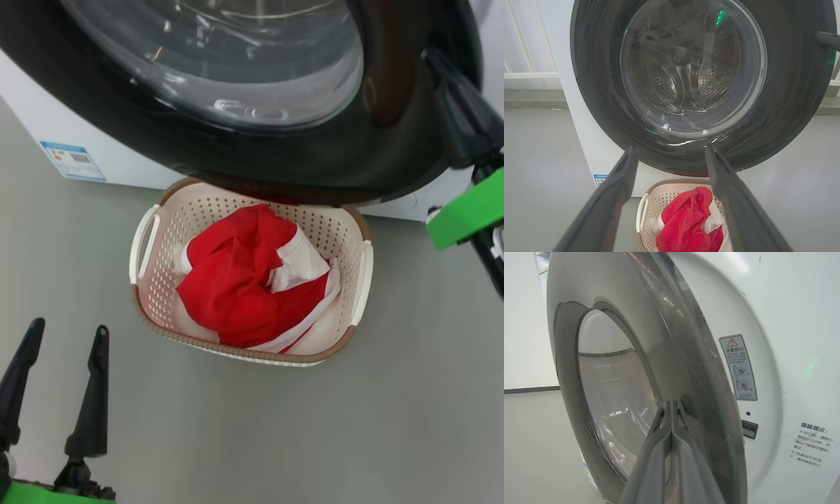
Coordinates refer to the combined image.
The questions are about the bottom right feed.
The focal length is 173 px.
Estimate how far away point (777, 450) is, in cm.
20.6
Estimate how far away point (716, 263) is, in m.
0.177
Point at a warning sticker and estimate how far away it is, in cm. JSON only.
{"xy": [738, 367], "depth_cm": 21.2}
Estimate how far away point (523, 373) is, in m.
1.396
